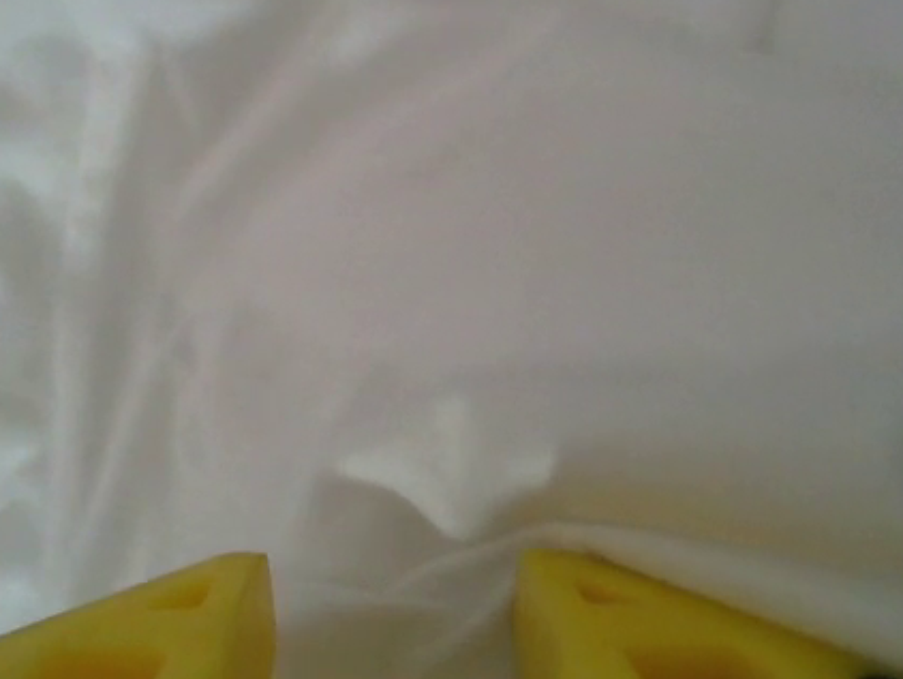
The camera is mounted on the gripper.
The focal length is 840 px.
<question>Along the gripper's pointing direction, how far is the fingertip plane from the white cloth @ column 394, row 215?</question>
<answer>0.045m</answer>
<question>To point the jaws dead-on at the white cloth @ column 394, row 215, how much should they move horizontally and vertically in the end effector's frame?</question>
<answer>0.001m to the right; 0.027m up</answer>
